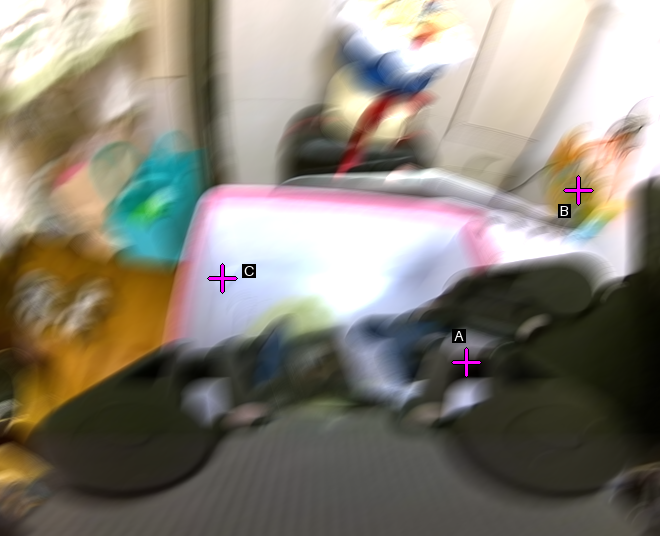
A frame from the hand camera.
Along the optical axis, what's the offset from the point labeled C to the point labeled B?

34.7 centimeters

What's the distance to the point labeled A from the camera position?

9.0 centimeters

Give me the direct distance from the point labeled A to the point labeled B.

80.9 centimeters

